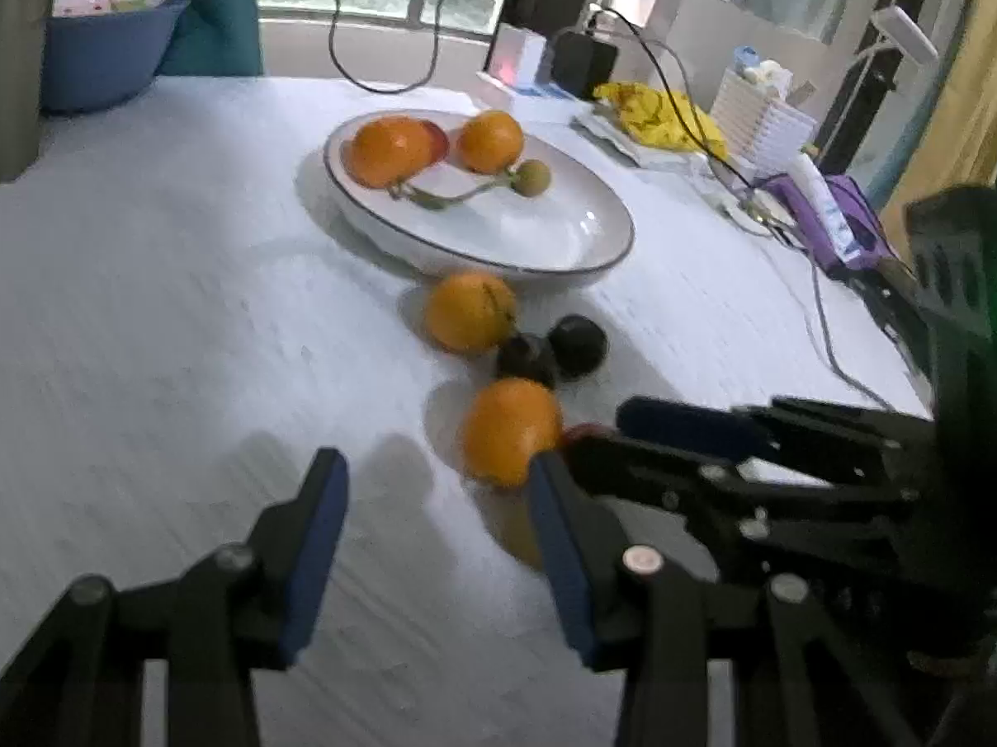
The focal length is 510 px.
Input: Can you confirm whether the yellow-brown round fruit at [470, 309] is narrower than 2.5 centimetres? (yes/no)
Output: No
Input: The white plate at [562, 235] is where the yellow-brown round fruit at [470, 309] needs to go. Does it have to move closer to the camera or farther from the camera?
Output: Farther
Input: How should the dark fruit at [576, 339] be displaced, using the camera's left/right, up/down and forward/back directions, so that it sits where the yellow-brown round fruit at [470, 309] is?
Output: 5 centimetres left, 1 centimetre up, 1 centimetre back
